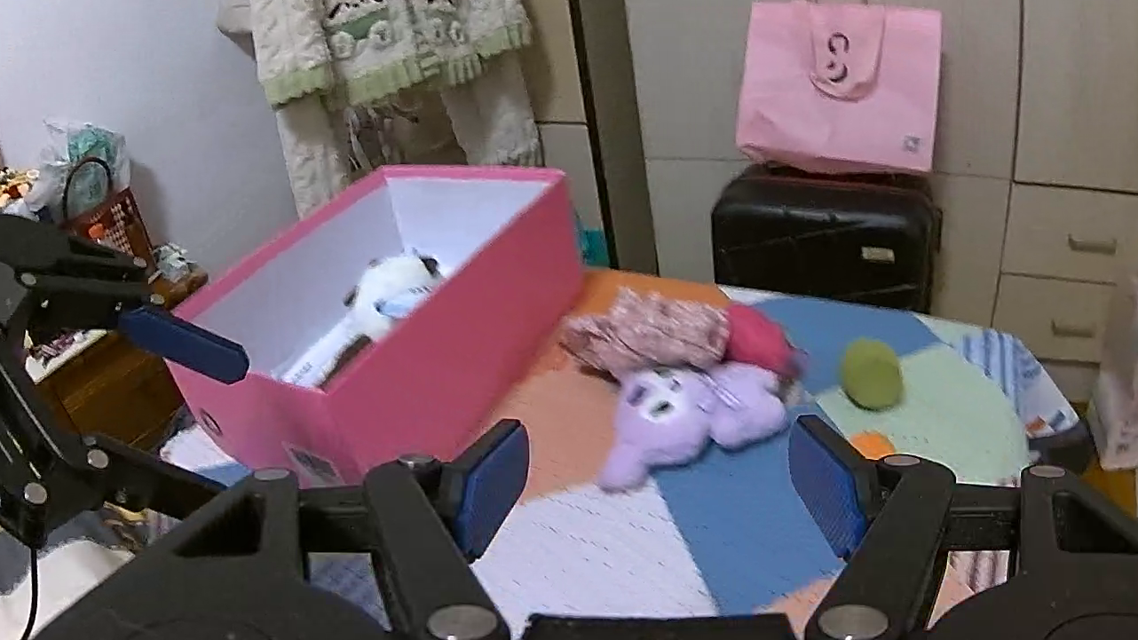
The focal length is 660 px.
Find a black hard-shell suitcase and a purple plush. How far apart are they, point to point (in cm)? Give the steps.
Black hard-shell suitcase: pixel (836, 238), depth ≈ 98.0 cm
Purple plush: pixel (668, 410), depth ≈ 38.3 cm
Offset across the image ≈ 30.2 cm
Depth offset = 98.0 - 38.3 = 59.7 cm
Total distance = √(offset across the image² + depth offset²) = √(30.2² + 59.7²) = 66.9 cm
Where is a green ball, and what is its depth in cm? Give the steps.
Position in the image: (871, 378)
Edge pixels: (866, 338), (875, 410)
Size in pixels = √((875 - 866)² + (410 - 338)²) = 73 px
True size ≈ 4.7 cm
Distance = focal length × true size / size in pixels = 660 × 4.7 / 73 = 42.5 cm
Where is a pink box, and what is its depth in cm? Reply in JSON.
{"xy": [501, 238], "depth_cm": 43.9}
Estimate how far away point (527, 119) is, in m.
1.453
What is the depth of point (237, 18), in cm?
127.7
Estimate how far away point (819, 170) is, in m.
1.034
